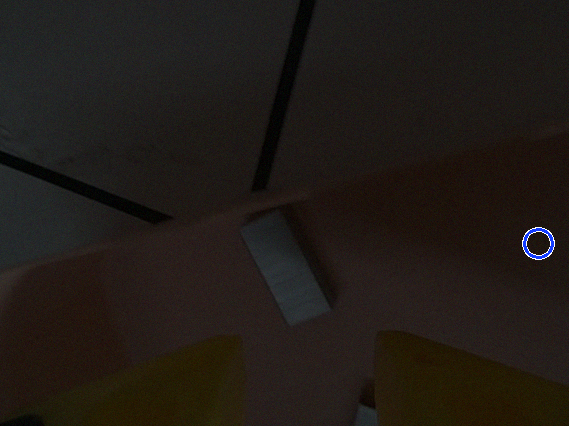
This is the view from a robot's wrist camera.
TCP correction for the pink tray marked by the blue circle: Right: 4.9 cm, up: 0.8 cm.
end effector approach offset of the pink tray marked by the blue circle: 2.5 cm.
